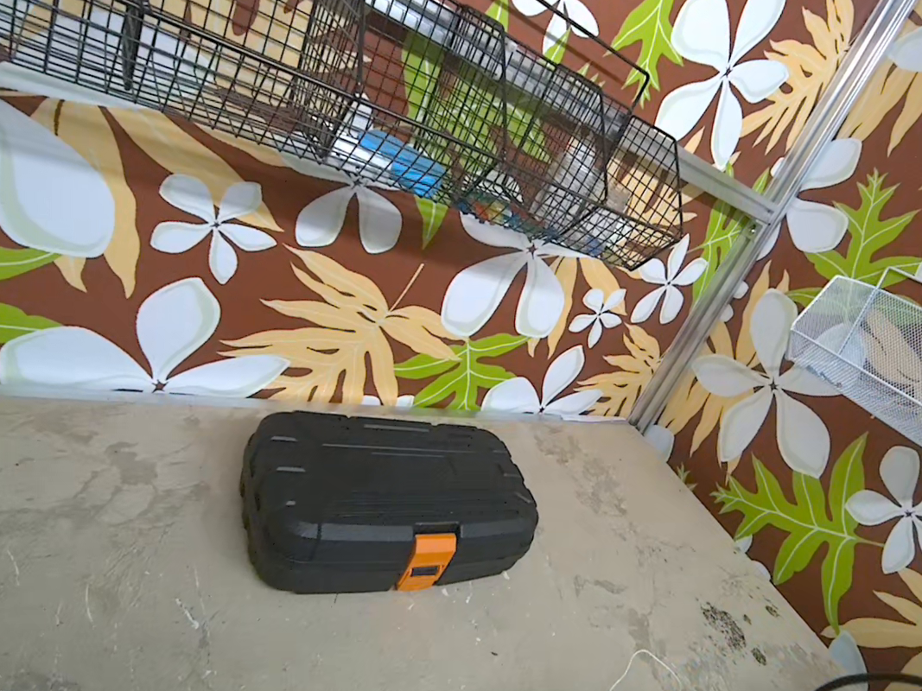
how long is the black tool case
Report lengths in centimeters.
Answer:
23.3 cm.
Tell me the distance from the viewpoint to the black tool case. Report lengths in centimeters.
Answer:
43.4 cm.
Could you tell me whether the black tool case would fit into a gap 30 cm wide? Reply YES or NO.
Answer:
YES.
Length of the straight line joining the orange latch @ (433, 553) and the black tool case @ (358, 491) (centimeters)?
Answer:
7.3 cm.
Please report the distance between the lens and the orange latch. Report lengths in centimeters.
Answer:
44.7 cm.
